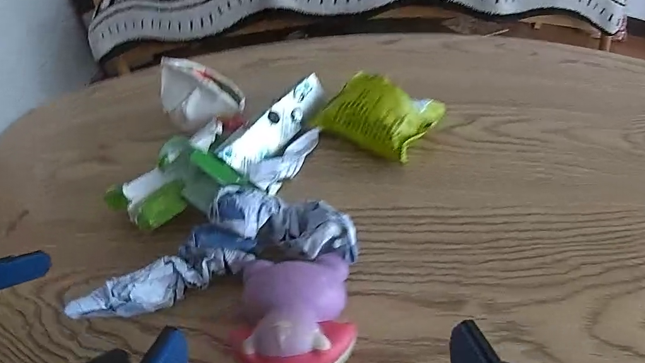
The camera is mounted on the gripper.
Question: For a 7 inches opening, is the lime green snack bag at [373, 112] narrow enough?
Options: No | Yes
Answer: Yes

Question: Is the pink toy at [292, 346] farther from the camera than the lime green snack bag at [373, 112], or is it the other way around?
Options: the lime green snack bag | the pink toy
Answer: the lime green snack bag

